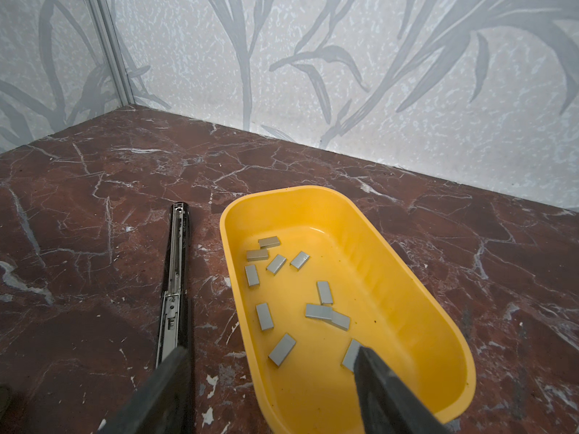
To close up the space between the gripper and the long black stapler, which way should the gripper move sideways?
left

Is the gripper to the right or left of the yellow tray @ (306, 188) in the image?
left

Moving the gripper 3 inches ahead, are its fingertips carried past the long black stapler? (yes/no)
No

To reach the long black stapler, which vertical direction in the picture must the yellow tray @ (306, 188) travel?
down

